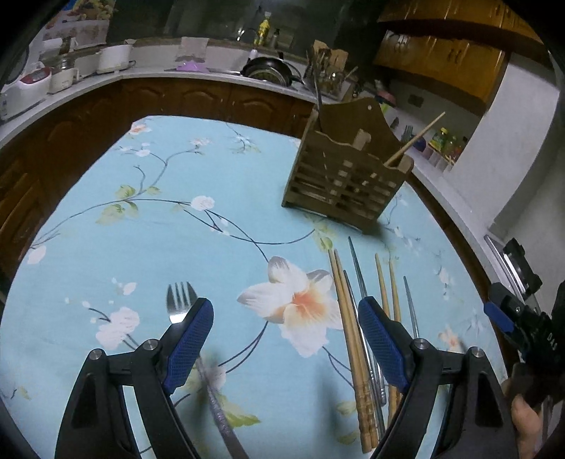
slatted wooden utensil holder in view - Yes
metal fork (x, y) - <180, 302>
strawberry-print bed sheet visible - No
